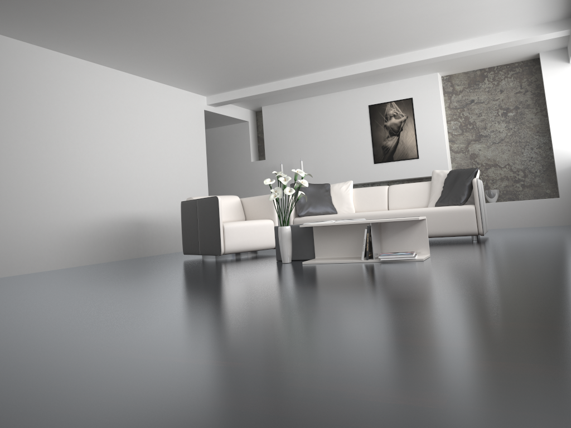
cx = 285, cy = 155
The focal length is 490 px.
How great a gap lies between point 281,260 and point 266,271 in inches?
32.1

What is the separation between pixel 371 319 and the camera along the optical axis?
176 cm

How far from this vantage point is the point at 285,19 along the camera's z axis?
17.4 ft

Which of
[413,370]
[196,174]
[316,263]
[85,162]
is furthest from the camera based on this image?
[196,174]

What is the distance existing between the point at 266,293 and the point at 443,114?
6013mm

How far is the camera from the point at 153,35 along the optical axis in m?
5.48

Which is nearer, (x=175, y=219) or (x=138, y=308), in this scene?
(x=138, y=308)

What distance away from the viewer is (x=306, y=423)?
3.02ft

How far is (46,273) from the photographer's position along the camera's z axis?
4.98 m

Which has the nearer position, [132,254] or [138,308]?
[138,308]

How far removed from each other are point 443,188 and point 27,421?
532 centimetres

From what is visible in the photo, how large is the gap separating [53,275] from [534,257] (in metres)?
4.18

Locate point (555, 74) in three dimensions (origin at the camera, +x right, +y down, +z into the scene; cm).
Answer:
(387, -116, 704)

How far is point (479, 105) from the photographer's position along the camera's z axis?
776 cm

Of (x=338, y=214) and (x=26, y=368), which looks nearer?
(x=26, y=368)

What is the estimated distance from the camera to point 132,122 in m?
6.68

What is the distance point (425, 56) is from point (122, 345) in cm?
587

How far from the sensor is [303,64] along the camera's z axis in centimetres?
692

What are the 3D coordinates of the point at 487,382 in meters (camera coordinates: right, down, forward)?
(0.44, 0.49, 1.07)

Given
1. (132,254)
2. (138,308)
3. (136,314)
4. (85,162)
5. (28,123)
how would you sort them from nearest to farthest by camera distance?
(136,314)
(138,308)
(28,123)
(85,162)
(132,254)

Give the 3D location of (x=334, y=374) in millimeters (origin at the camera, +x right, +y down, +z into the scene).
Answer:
(119, 531, 1186)

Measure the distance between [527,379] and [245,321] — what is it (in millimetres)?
1085

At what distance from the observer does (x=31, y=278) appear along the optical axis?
4.46 metres
